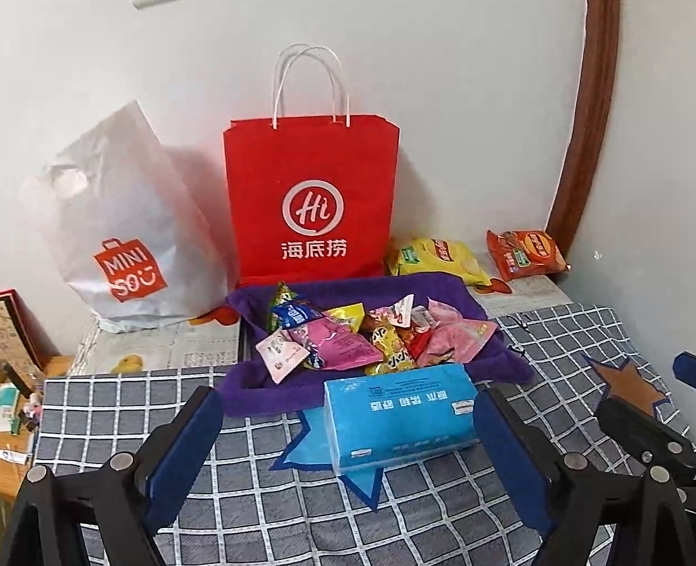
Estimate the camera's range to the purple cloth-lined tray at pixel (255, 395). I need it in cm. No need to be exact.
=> 34 cm
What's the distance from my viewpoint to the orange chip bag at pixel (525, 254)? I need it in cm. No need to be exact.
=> 64 cm
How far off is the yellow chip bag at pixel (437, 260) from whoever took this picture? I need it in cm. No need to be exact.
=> 58 cm
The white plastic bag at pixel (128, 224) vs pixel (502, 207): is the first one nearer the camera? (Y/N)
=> Y
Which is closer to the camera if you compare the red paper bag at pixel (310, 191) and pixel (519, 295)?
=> the red paper bag at pixel (310, 191)
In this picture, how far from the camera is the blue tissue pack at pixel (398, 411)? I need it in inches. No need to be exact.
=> 12 in
